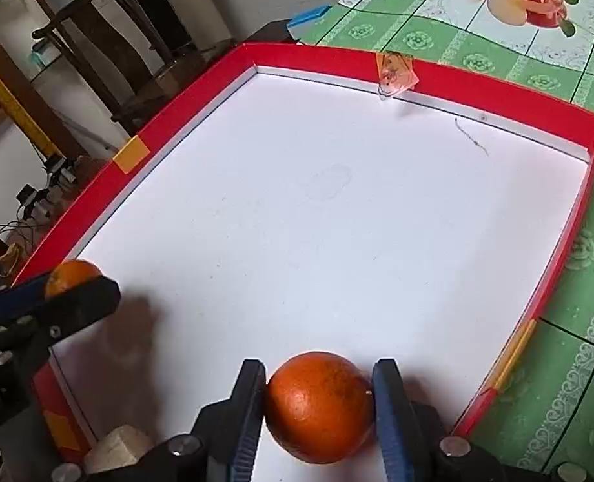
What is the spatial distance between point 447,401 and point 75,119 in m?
2.048

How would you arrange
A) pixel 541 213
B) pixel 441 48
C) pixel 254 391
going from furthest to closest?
pixel 441 48
pixel 541 213
pixel 254 391

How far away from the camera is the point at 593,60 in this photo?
20.1cm

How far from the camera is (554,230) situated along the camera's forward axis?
137 millimetres

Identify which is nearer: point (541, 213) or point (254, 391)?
point (254, 391)

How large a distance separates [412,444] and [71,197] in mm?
1687

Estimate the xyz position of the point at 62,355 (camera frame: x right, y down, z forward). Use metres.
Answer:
(-0.140, 0.064, 0.199)

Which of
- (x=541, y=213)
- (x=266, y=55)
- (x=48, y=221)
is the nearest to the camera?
(x=541, y=213)

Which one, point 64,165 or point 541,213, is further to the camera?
point 64,165

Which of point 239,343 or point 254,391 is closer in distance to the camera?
point 254,391

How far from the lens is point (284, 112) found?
24.9 cm

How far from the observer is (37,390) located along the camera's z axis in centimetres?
15.9

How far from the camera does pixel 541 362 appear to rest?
0.114 metres

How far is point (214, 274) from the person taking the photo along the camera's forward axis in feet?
0.616

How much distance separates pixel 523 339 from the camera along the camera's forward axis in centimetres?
10.0

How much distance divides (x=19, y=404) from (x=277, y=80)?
259 mm

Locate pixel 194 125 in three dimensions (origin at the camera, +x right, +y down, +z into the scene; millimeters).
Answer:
(-77, -87, 281)

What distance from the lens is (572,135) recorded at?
14.5 cm

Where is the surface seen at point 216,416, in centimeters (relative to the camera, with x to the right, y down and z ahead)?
(-2.0, 4.2, 8.9)

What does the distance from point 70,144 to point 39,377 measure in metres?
1.788

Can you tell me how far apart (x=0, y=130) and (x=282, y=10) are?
140.4 cm

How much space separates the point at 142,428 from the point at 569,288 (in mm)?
187

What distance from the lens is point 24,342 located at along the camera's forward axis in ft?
0.380
